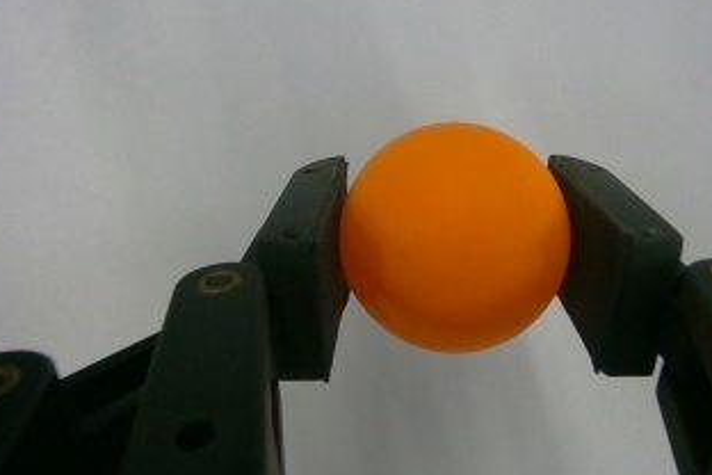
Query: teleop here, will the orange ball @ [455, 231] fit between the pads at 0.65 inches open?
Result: No
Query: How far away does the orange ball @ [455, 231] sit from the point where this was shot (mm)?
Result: It's 83 millimetres away.
